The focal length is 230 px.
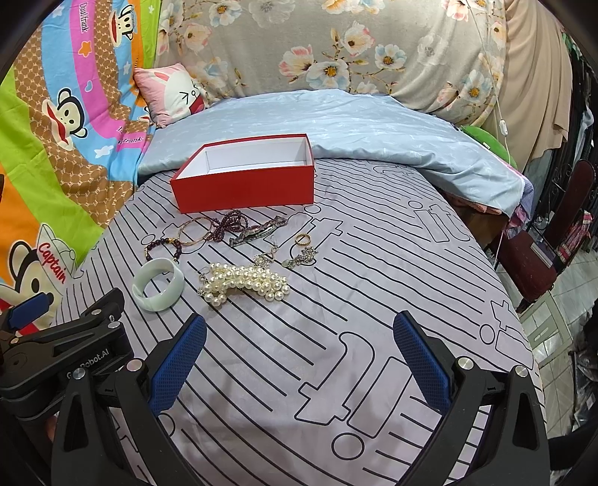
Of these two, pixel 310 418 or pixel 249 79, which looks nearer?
pixel 310 418

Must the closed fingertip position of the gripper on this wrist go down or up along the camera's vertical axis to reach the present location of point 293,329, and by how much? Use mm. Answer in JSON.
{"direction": "down", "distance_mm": 37}

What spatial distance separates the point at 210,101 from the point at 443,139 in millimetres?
1147

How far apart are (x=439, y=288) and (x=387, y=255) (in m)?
0.077

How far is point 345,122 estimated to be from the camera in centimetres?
63.8

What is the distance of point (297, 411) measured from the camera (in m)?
0.155

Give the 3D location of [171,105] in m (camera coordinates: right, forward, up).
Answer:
(-0.573, 0.763, 0.653)

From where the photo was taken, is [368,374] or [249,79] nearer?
[368,374]

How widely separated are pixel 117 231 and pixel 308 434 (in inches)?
16.88

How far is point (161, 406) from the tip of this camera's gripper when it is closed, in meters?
0.090

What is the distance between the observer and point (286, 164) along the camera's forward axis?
1.553 feet

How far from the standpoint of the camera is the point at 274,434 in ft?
0.459

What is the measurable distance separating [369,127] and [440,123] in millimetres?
583

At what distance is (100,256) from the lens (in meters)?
0.282

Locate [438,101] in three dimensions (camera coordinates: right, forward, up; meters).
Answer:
(0.726, 0.864, 0.788)

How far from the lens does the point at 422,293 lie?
0.761ft

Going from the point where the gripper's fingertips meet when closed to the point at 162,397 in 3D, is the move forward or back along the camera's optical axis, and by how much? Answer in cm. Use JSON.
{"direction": "back", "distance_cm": 6.9}

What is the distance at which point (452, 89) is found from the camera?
77.0cm

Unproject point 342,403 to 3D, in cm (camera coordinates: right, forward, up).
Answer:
(3.4, 15.9, -12.4)

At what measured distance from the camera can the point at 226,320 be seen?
0.220 m

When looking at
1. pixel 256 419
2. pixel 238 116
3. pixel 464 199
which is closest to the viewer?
pixel 256 419

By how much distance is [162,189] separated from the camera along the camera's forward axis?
0.430 meters

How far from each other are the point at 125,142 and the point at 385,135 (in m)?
0.788

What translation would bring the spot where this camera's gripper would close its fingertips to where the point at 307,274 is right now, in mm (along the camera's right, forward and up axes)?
(7, 131, 11)

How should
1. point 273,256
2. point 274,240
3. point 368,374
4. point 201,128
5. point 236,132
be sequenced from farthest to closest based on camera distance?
1. point 201,128
2. point 236,132
3. point 274,240
4. point 273,256
5. point 368,374

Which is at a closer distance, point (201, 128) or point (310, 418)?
point (310, 418)

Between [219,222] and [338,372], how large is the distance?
0.259 metres
